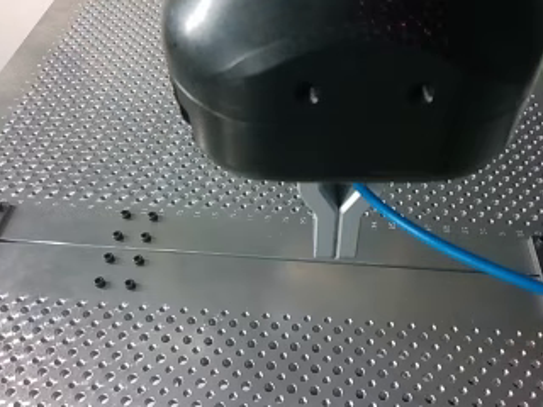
1. Can you tell how far the surface at (x=274, y=211) is from the camera? Use meters.
approx. 0.585 meters
2. What distance is the surface at (x=141, y=46) from the camera at? Use meters.
approx. 0.814 meters
3. am i right that the surface at (x=228, y=199) is further from camera than the surface at (x=452, y=377)
yes
